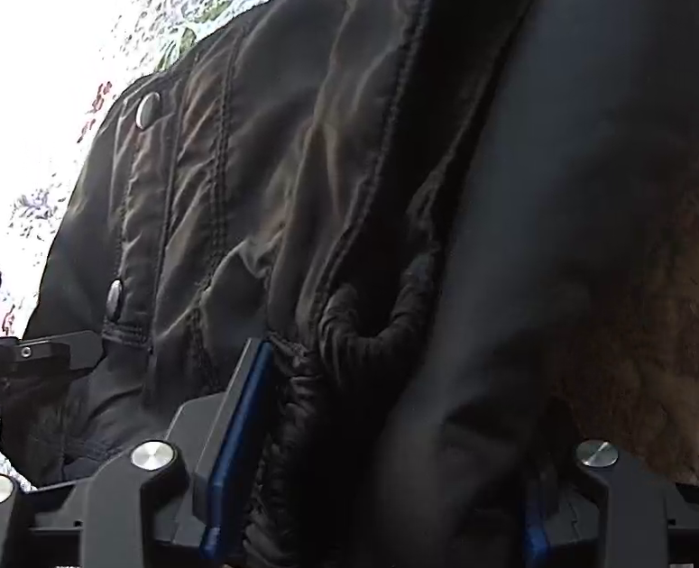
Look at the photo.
Comparing how far the spot at pixel x=357, y=123 and the spot at pixel x=598, y=395 are from the camera, the farther is the spot at pixel x=598, y=395.
The depth at the spot at pixel x=394, y=533 is 8 cm.
Behind the spot at pixel x=525, y=36, at a greater camera distance, sits the spot at pixel x=597, y=430, by 4 cm.
The camera sees the spot at pixel x=554, y=35 at a depth of 10 cm.
The real-world distance between the spot at pixel x=554, y=35 and the spot at pixel x=597, y=430 is approximately 10 cm.
The range from the camera to the spot at pixel x=591, y=398 is 14 cm.
Measured in 3D, the distance from the spot at pixel x=525, y=36 to the spot at pixel x=598, y=395 is 10 cm.
